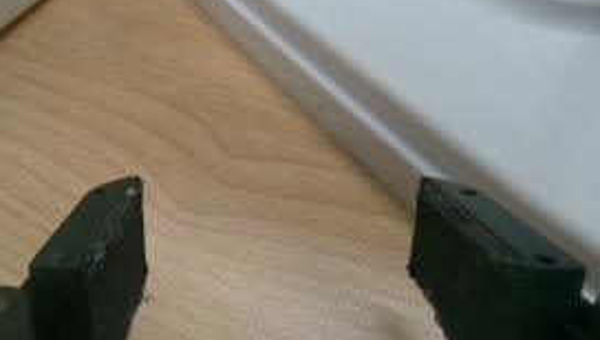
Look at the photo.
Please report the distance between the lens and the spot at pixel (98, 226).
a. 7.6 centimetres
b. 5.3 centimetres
a
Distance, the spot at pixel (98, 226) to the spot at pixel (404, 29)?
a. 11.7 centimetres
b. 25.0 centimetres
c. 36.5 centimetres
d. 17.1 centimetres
a
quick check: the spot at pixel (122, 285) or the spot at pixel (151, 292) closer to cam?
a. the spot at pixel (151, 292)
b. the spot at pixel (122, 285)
b
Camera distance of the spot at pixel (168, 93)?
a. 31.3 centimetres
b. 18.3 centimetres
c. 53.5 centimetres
b
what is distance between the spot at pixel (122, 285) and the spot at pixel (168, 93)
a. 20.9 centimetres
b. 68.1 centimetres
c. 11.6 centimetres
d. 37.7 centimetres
c
